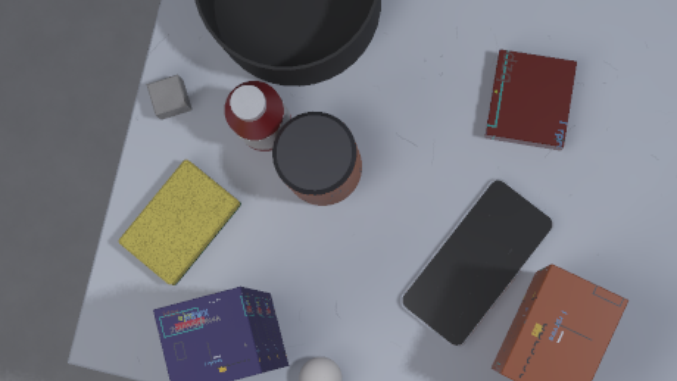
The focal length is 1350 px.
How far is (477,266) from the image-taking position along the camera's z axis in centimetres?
125.4

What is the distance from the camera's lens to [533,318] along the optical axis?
3.582 feet

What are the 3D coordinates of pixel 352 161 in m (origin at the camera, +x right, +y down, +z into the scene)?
(0.012, -0.026, 1.171)

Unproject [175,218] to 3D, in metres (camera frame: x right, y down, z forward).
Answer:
(-0.152, 0.026, 1.258)

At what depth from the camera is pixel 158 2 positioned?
2.039 m

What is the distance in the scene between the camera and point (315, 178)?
3.838 ft

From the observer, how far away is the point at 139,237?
1.259 metres

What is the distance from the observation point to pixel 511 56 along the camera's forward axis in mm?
1254

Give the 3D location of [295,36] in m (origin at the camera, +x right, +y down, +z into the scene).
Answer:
(-0.042, -0.149, 1.292)

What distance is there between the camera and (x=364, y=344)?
1.262 meters

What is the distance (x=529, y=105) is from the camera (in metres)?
1.248

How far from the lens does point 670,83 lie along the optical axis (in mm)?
1268
